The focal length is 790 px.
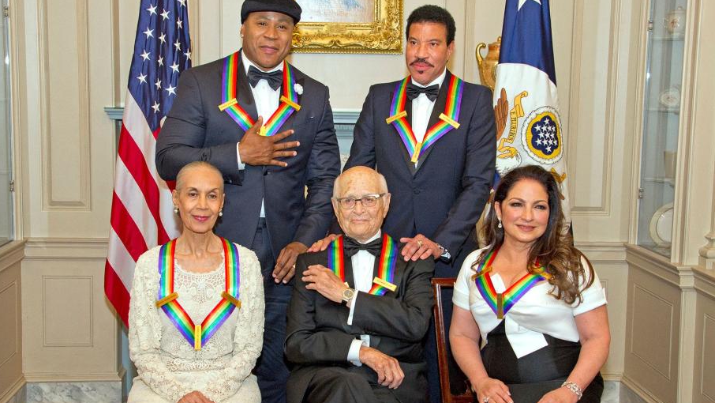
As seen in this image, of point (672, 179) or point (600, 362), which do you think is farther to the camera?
point (672, 179)

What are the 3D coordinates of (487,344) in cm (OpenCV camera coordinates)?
(44, 49, 269)

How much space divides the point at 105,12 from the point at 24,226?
1.24m

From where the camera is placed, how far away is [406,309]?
2708mm

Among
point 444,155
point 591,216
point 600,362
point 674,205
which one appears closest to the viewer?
point 600,362

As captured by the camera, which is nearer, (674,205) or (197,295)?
(197,295)

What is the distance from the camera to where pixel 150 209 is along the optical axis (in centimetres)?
408

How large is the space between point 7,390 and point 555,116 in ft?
10.4

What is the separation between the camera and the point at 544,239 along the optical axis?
2.66 meters

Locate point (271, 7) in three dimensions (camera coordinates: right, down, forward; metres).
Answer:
(-0.32, -0.72, 2.95)

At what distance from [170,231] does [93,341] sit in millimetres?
872

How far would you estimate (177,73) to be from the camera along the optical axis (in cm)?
406

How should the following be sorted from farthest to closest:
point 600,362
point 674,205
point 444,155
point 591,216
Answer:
point 591,216, point 674,205, point 444,155, point 600,362

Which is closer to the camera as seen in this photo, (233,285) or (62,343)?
(233,285)

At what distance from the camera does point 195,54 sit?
444cm

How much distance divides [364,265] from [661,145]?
208 centimetres

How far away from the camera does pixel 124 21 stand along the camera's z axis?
4.36 m

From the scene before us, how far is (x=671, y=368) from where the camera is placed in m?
3.92

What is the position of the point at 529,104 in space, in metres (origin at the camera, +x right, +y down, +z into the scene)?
(0.87, -0.49, 3.99)

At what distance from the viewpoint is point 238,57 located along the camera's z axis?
3.15 m

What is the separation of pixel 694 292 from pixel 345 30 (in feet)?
7.51

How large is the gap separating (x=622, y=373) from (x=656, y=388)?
44 centimetres

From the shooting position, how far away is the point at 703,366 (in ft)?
12.1
